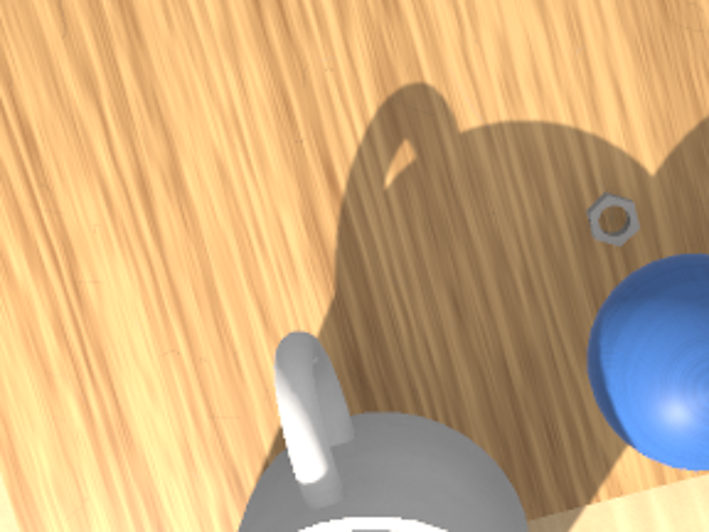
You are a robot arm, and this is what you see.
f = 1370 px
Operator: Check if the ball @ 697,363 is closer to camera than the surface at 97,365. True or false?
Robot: true
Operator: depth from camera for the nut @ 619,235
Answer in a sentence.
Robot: The camera is 37.9 centimeters from the nut @ 619,235.
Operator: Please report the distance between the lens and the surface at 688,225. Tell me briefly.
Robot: Roughly 38.3 centimeters.
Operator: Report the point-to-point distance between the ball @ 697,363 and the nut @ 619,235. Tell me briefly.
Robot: 5.6 centimeters
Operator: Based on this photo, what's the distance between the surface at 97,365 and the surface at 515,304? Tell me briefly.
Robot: Estimated: 12.2 centimeters.
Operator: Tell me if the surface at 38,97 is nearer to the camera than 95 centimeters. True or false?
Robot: true
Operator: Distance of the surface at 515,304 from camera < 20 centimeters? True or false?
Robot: false
